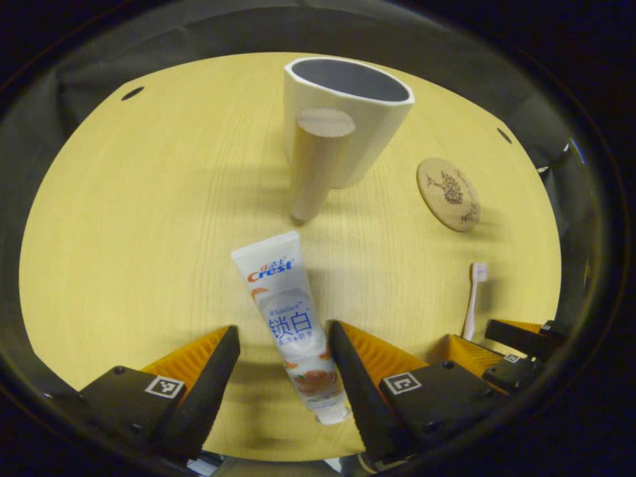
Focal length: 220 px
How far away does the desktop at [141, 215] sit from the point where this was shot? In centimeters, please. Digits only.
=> 13
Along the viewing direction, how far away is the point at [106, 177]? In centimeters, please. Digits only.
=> 13
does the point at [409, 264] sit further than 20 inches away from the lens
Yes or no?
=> no
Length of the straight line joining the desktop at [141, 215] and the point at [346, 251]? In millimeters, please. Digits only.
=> 173
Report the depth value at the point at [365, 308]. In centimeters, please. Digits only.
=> 15
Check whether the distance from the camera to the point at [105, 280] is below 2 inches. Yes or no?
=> no
